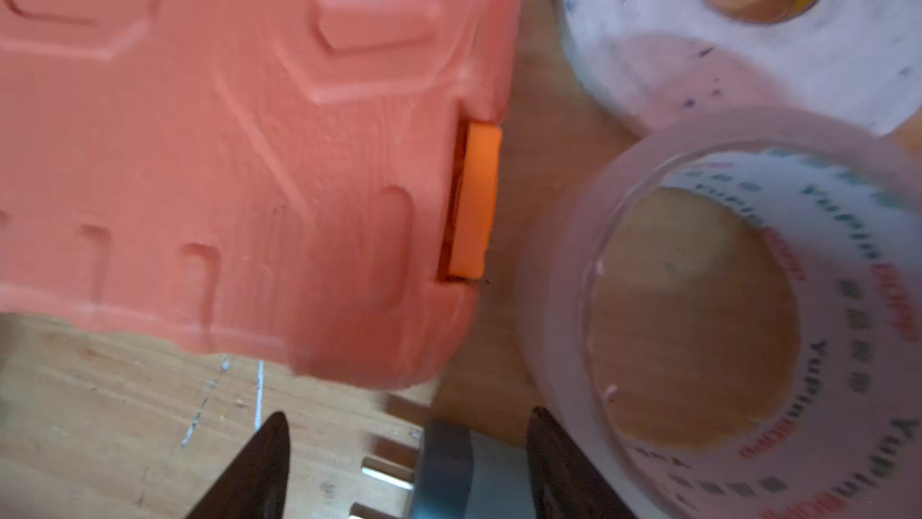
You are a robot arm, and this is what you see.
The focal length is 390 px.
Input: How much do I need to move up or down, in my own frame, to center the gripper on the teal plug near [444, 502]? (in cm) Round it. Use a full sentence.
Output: The gripper's vertical error to the teal plug near [444, 502], expressed in its own frame, is 2 centimetres down.
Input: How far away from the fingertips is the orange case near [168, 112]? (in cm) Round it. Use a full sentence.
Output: Measured at the fingertips, my distance to the orange case near [168, 112] is 9 centimetres.
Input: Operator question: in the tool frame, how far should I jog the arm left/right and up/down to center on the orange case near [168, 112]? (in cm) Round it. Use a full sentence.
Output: The alignment correction needed for the orange case near [168, 112] in the gripper's frame is 6 centimetres left and 7 centimetres up.
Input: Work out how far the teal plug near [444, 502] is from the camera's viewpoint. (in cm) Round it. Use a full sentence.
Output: The distance from the camera to the teal plug near [444, 502] is 10 centimetres.
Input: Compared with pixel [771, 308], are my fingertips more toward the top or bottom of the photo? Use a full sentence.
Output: The fingertips are nearer the bottom of the photo than pixel [771, 308].
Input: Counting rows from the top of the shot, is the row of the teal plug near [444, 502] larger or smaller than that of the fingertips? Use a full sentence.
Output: The row number is larger for the teal plug near [444, 502].
